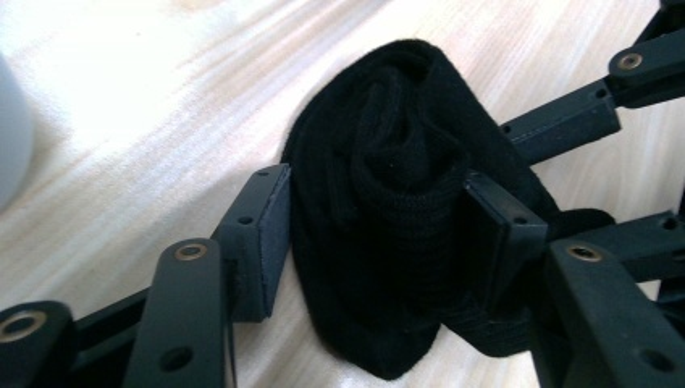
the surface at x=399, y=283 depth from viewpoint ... 9.0 centimeters.
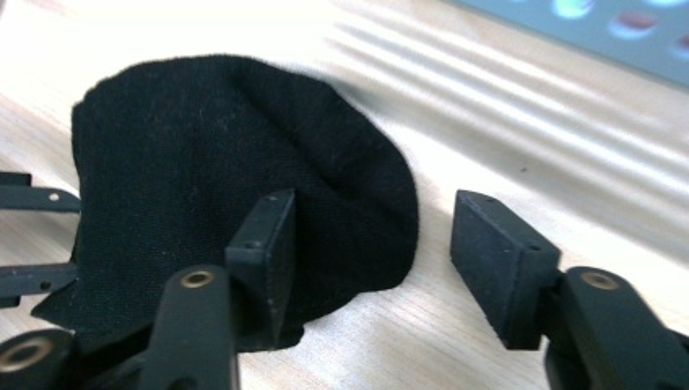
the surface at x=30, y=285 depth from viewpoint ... 10.2 centimeters.
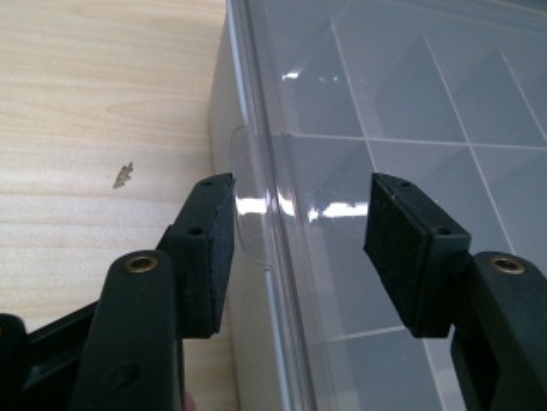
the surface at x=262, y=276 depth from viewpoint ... 9.9 centimeters.
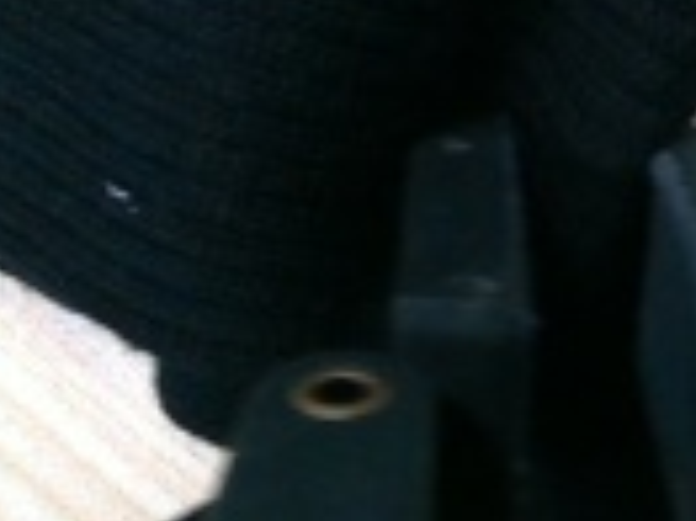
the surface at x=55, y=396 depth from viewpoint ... 14.7 centimeters.
